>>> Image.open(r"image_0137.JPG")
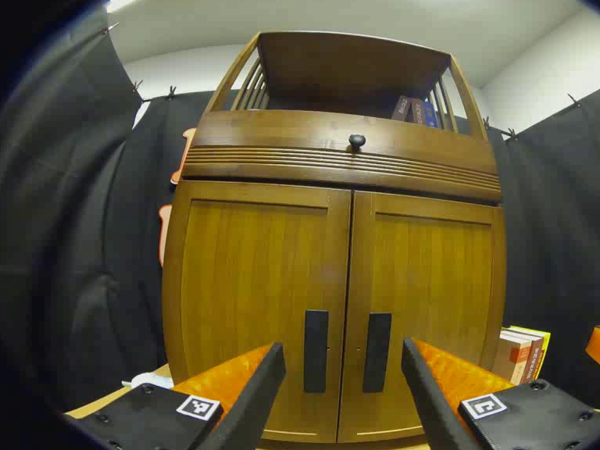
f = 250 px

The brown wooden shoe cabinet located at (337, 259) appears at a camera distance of 35.8 centimeters.
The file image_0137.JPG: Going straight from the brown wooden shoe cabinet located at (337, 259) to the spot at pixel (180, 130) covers 105.9 centimeters.
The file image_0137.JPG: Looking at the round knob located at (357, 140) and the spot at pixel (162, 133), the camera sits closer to the round knob located at (357, 140).
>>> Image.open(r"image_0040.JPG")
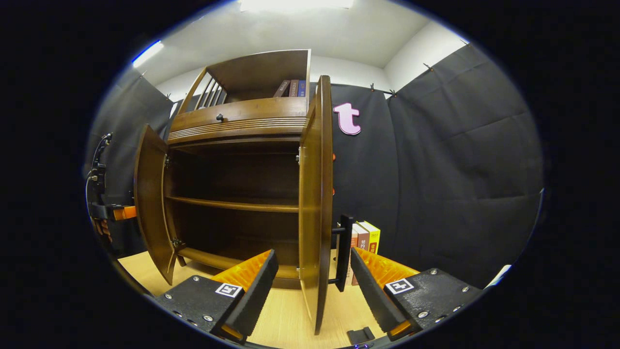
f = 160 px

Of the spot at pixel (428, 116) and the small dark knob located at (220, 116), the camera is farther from the spot at pixel (428, 116).
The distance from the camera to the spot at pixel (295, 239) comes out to 74.0 centimeters.
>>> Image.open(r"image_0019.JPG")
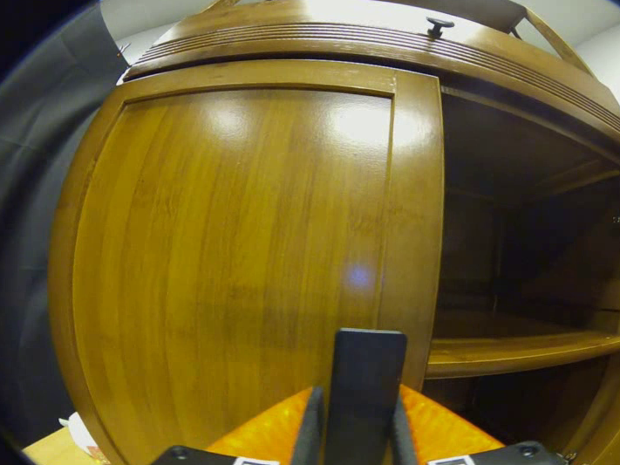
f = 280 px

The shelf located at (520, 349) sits 15.4 centimeters from the camera.
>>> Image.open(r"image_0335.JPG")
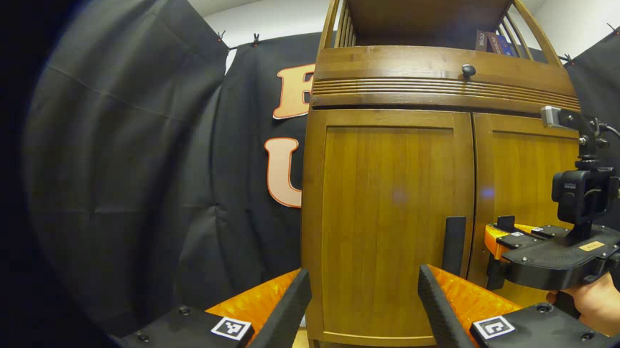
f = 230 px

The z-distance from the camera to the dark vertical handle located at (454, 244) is 27.7 centimeters.
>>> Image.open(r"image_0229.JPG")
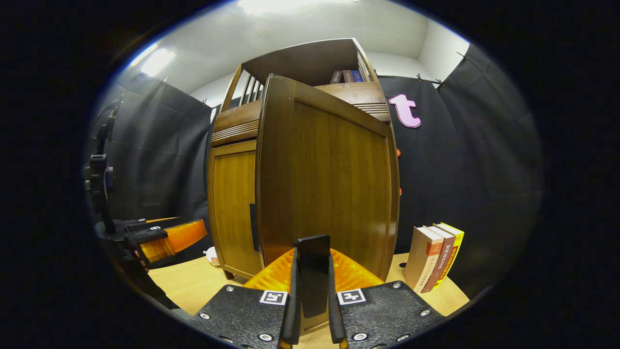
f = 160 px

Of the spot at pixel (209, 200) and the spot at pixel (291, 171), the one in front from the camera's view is the spot at pixel (291, 171).
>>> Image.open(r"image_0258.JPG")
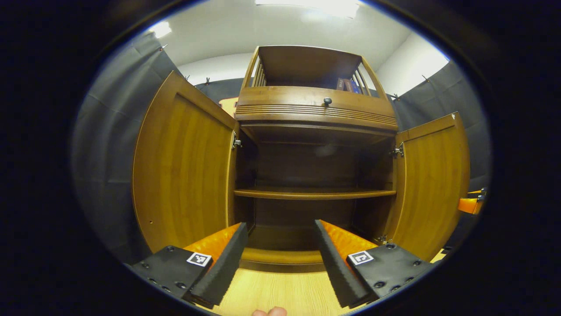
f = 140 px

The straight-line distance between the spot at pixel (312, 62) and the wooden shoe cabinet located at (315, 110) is 54.5 centimeters.
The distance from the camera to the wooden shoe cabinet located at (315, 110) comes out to 40.0 centimeters.
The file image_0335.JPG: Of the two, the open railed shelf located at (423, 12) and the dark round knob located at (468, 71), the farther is the open railed shelf.
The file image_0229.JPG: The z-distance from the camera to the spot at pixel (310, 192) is 16.6 centimeters.
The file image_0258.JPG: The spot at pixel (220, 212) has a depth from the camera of 31.8 centimeters.
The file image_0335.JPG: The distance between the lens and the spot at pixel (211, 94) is 103.5 centimeters.
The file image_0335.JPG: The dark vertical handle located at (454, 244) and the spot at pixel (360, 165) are 20.9 centimeters apart.
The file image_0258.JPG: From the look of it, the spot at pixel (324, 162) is 72.8 centimeters from the camera.
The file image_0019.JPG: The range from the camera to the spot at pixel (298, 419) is 9.5 centimeters.
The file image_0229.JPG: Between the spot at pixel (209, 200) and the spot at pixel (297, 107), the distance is 49.1 centimeters.
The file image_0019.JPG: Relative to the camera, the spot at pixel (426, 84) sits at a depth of 16.5 centimeters.
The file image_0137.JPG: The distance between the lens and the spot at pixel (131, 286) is 87.5 centimeters.
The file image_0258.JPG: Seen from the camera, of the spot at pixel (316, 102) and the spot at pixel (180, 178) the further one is the spot at pixel (316, 102).
